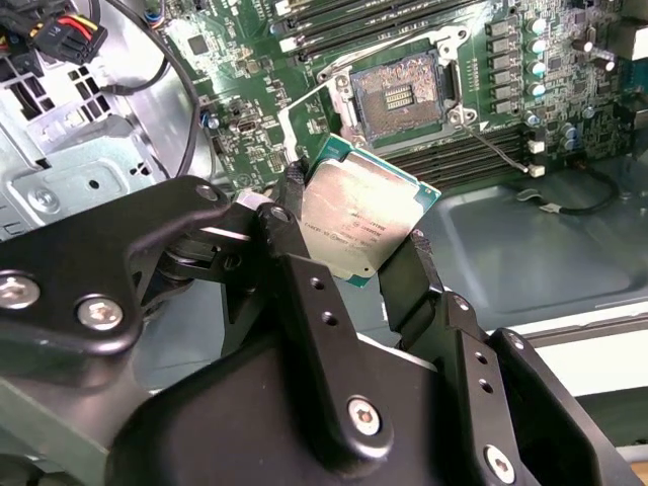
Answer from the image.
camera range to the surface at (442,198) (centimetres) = 32.9
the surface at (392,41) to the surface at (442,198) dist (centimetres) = 13.0
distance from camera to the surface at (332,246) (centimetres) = 15.0
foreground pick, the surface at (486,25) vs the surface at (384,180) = surface at (384,180)
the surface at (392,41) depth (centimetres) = 26.0
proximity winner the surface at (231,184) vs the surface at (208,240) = surface at (208,240)
